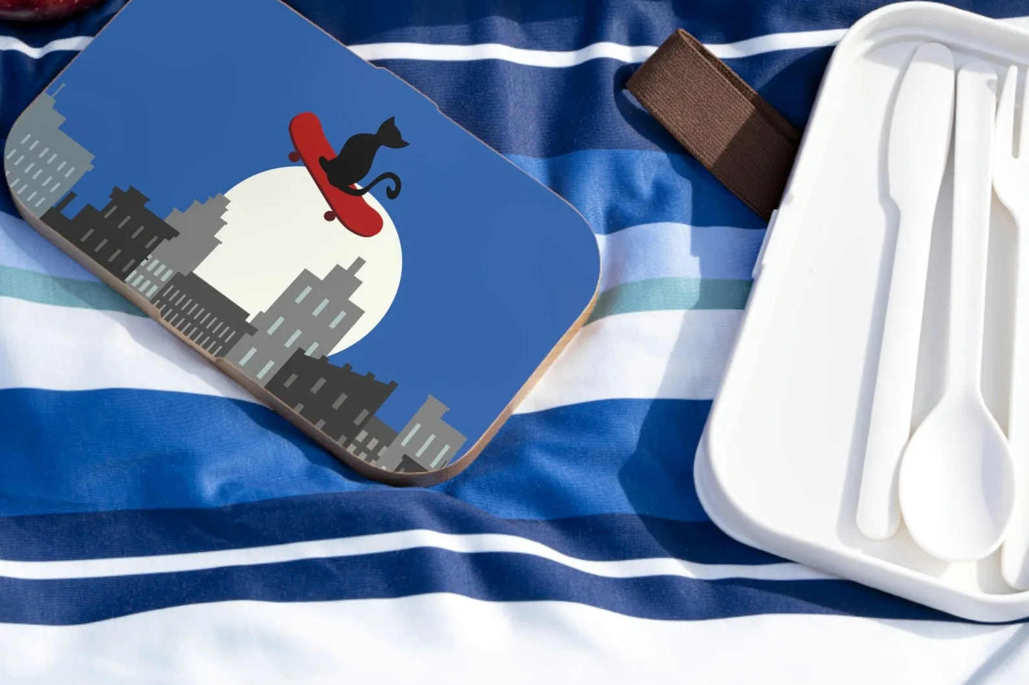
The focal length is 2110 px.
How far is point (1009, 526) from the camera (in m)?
0.593
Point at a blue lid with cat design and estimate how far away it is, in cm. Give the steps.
Position in the image: (305, 223)
Edge pixels: (68, 67), (534, 375)
Span in pixels = √((534 − 68)² + (375 − 67)²) = 559 px
True span ≈ 16.8 cm
Distance from the camera = focal length × true span ÷ span in pixels = 2110 × 16.8 ÷ 559 = 63.4 cm
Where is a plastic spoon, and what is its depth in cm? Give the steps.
Position in the image: (960, 420)
Edge pixels: (952, 560), (976, 63)
Span in pixels = √((976 − 952)² + (560 − 63)²) = 498 px
True span ≈ 14.1 cm
Distance from the camera = focal length × true span ÷ span in pixels = 2110 × 14.1 ÷ 498 = 59.7 cm
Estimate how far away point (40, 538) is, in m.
0.621
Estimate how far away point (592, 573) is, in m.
0.615
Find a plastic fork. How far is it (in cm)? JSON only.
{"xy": [1028, 355], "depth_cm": 60.1}
